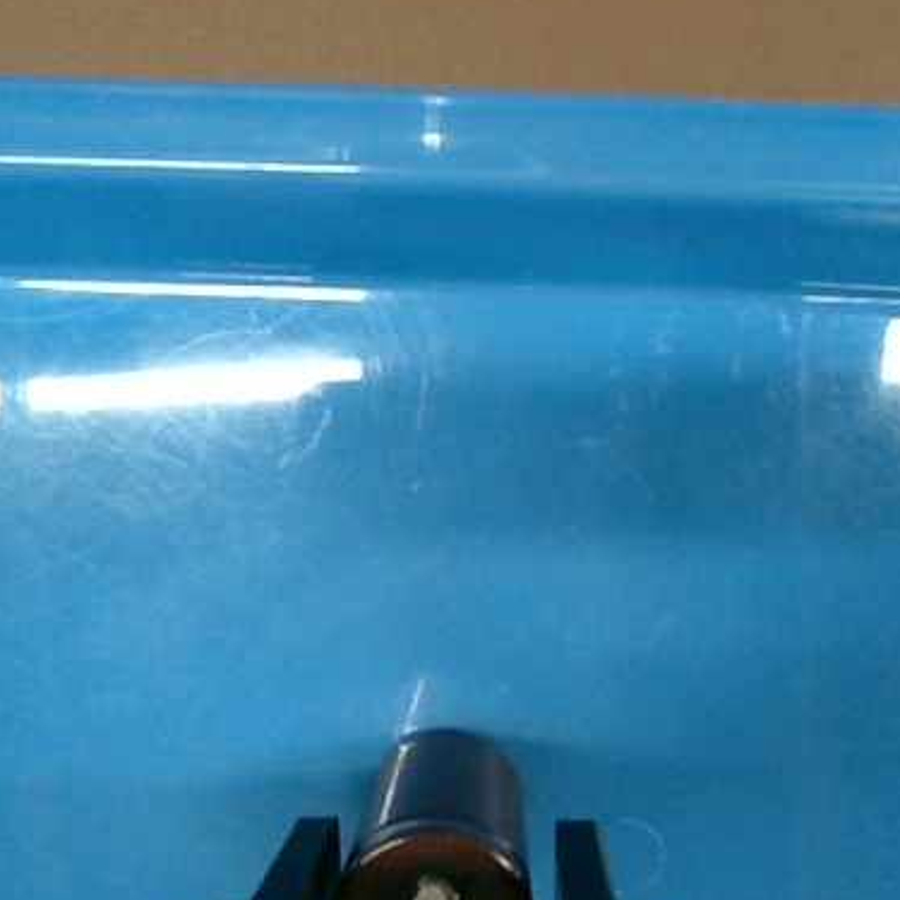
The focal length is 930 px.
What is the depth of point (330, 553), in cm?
17.3
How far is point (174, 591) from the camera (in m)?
0.173
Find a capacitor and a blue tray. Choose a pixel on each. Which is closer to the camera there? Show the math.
Capacitor: at (433, 898), depth ≈ 13.4 cm
Blue tray: at (774, 466), depth ≈ 17.2 cm
Compare the depths: 13.4 < 17.2
Closer: capacitor
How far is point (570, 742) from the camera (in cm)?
18.0
